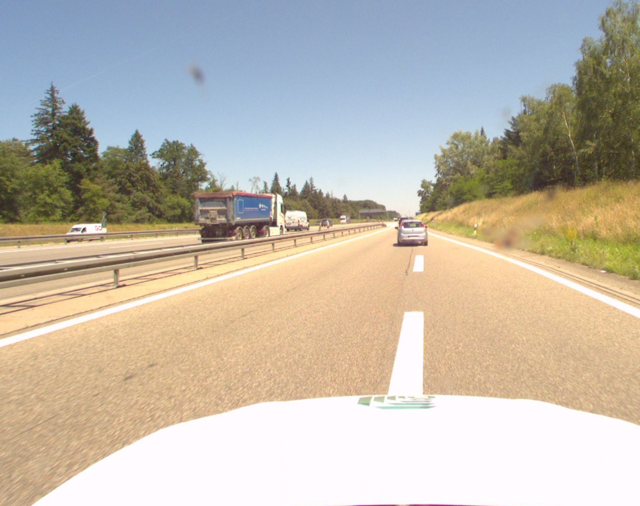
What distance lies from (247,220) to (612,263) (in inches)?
986

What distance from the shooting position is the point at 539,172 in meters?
54.2

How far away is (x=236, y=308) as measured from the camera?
28.8ft

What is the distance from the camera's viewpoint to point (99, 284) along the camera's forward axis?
1301 centimetres

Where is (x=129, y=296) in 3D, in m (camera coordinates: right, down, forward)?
(-3.78, 0.85, 10.61)

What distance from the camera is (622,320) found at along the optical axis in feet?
21.3

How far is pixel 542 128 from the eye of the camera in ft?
163

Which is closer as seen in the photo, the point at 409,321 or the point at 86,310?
the point at 409,321

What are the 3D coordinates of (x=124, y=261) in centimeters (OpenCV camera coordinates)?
(-444, 15, 1207)

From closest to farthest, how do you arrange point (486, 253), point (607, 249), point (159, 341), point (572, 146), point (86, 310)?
point (159, 341) → point (86, 310) → point (607, 249) → point (486, 253) → point (572, 146)

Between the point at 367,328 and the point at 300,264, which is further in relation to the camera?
the point at 300,264

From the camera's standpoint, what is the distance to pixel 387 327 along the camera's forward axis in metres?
6.77

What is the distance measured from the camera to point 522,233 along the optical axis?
2550cm

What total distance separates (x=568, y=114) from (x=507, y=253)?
44.1 metres

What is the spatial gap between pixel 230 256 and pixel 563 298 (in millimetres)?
15227

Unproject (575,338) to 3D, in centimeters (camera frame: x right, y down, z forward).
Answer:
(317, 105, 560)

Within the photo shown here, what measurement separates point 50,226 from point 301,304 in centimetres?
8386

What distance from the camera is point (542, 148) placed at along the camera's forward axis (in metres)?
55.4

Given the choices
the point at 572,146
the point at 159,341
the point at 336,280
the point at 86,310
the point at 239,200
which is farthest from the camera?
the point at 572,146

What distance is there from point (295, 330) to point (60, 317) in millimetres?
4185

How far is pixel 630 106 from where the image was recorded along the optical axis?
3292 centimetres

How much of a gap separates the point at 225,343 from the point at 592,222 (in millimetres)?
16805
